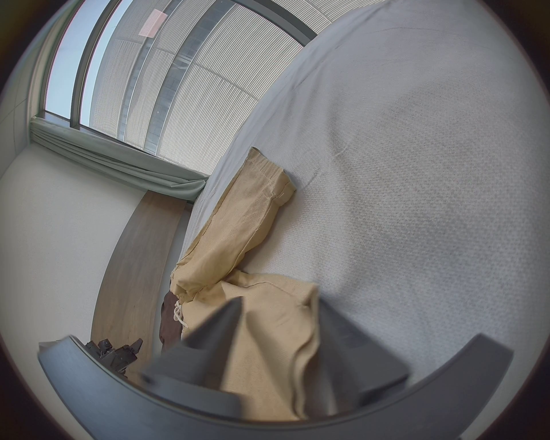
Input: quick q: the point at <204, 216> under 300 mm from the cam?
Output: no
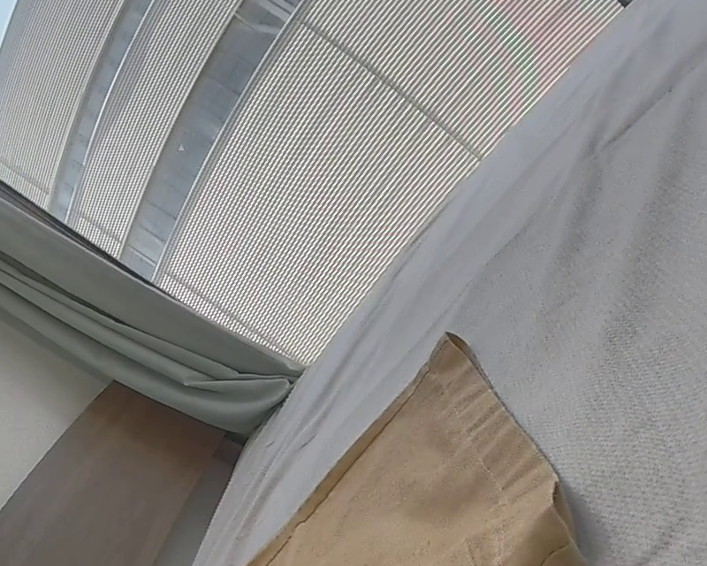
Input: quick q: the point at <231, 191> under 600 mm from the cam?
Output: no
